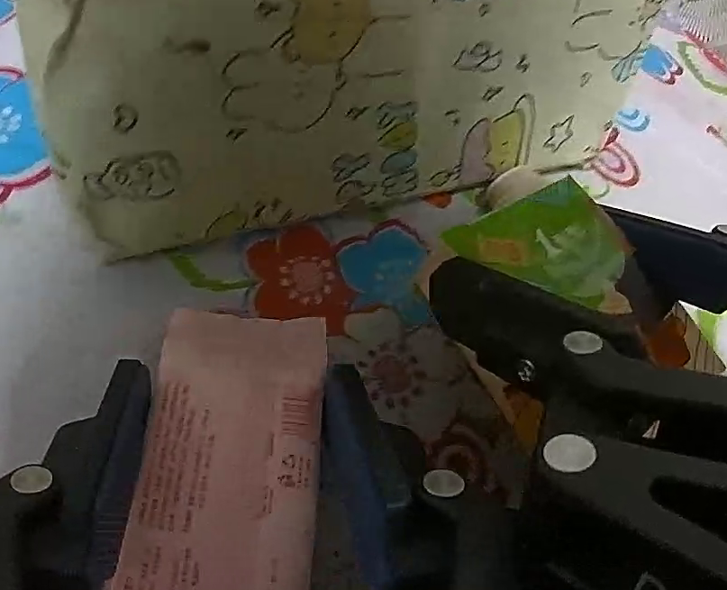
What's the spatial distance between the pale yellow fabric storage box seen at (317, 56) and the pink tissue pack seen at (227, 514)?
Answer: 98 millimetres.
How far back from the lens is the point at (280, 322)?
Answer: 135 millimetres.
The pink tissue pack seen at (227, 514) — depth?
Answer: 103 millimetres.
